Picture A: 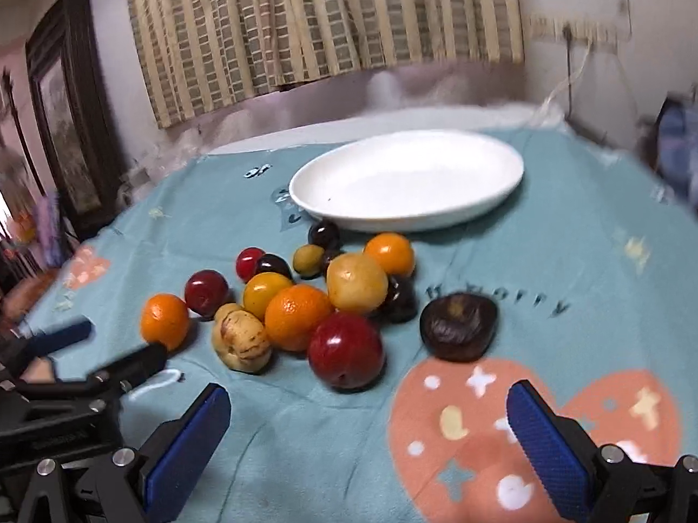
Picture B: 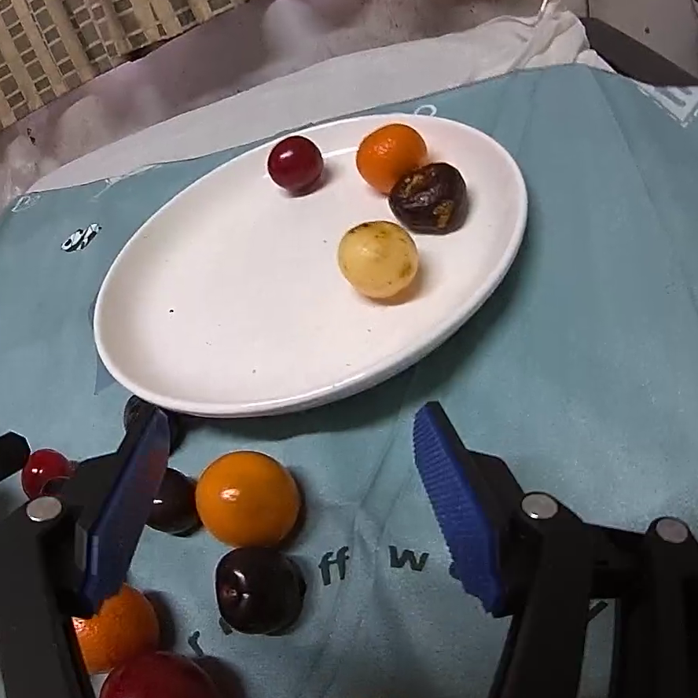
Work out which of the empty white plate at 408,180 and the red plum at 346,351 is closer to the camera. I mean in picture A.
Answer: the red plum
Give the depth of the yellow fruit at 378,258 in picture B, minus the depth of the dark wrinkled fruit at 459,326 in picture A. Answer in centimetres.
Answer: 4.0 cm
